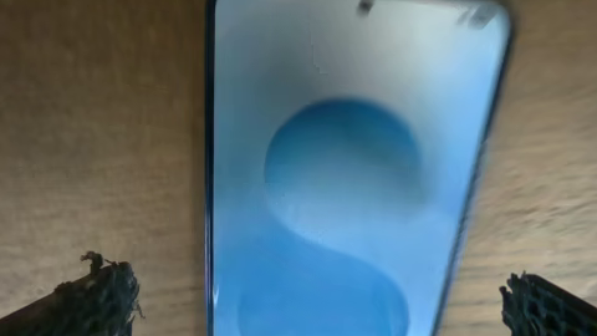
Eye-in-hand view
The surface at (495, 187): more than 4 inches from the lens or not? yep
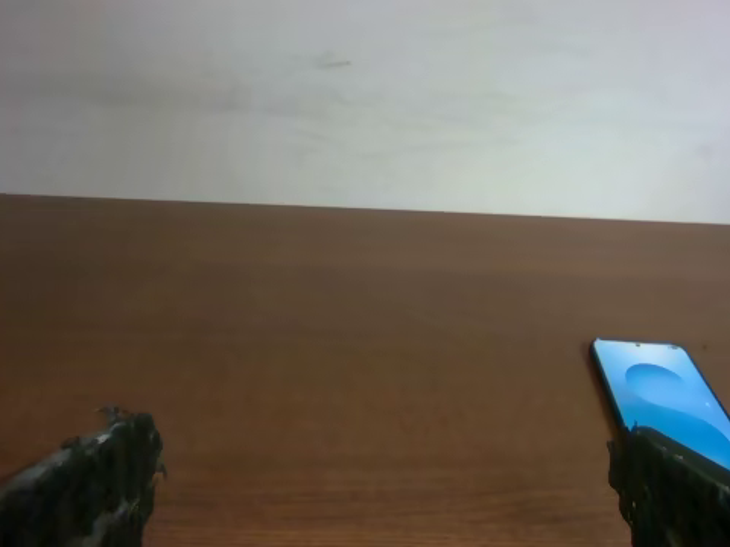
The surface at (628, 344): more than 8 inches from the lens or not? yep
